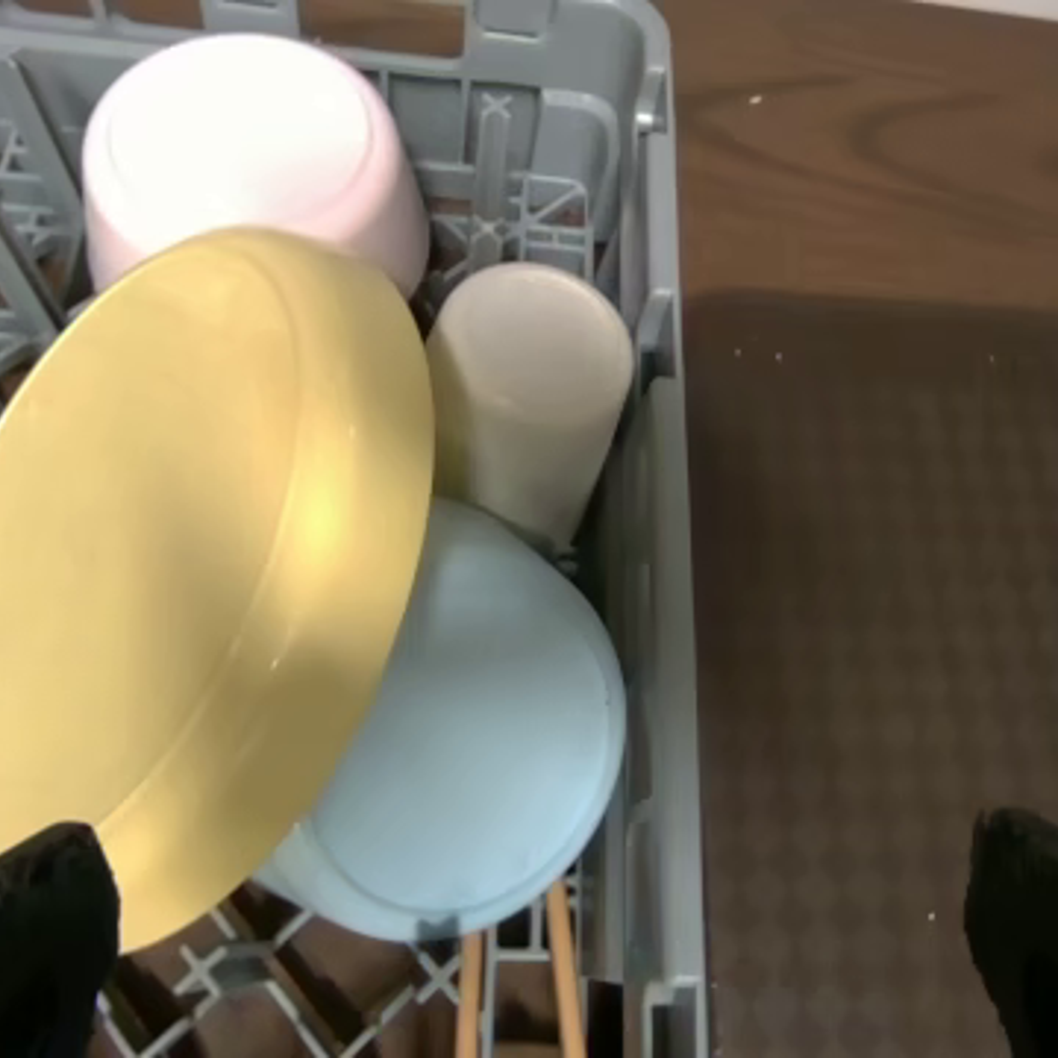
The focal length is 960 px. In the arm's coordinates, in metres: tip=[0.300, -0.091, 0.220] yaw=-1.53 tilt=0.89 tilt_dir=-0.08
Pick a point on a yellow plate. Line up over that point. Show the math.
Yellow plate: pixel (174, 571)
Spot straight below the gripper: (438, 923)
Error right in the image ~ -0.059 m
Error up in the image ~ 0.064 m
Image right, in the arm's axes = (cos(yaw), sin(yaw)) = (cos(-1.53), sin(-1.53)) = (0.041, -0.999)
Image up, in the arm's axes = (-sin(yaw), cos(yaw)) = (0.999, 0.041)
Move = error right * image right + error up * image up = -0.059 * (0.041, -0.999) + 0.064 * (0.999, 0.041) = (0.062, 0.062) m
Goal = tip + move = (0.300, -0.091) + (0.062, 0.062) = (0.362, -0.029) m
Distance to move = sqrt(0.062**2 + 0.062**2) = 0.088 m
Lined up before the move (within 0.02 m)? 0.088 >= 0.02, so no
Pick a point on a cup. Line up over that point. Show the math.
Cup: pixel (239, 130)
Spot straight below the gripper: (438, 923)
Error right in the image ~ -0.072 m
Error up in the image ~ 0.226 m
Image right, in the arm's axes = (cos(yaw), sin(yaw)) = (cos(-1.53), sin(-1.53)) = (0.041, -0.999)
Image up, in the arm's axes = (-sin(yaw), cos(yaw)) = (0.999, 0.041)
Move = error right * image right + error up * image up = -0.072 * (0.041, -0.999) + 0.226 * (0.999, 0.041) = (0.223, 0.081) m
Goal = tip + move = (0.300, -0.091) + (0.223, 0.081) = (0.523, -0.010) m
Distance to move = sqrt(0.223**2 + 0.081**2) = 0.237 m
Lined up before the move (within 0.02 m)? 0.237 >= 0.02, so no
